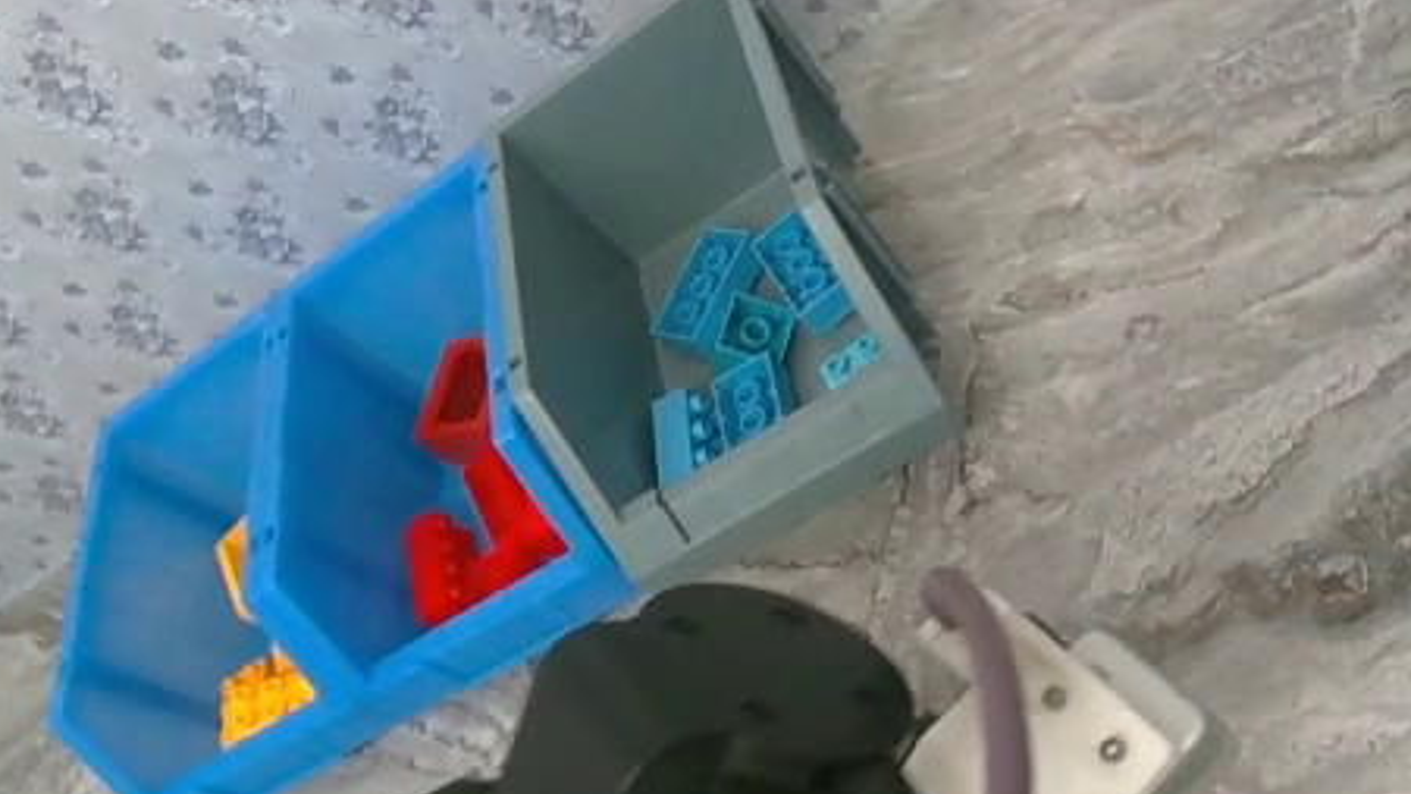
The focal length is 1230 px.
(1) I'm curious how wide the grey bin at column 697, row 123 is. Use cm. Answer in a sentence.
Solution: The grey bin at column 697, row 123 measures 15.5 cm across.
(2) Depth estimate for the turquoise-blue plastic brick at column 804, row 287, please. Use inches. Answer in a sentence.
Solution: From where the picture was taken, the turquoise-blue plastic brick at column 804, row 287 is about 22.7 in away.
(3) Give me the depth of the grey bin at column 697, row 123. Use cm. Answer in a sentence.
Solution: The estimated depth of the grey bin at column 697, row 123 from the camera is 62.2 cm.
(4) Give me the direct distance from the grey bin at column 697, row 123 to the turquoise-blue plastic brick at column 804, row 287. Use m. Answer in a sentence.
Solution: The turquoise-blue plastic brick at column 804, row 287 lies at a distance from the grey bin at column 697, row 123 of about 0.116 m.
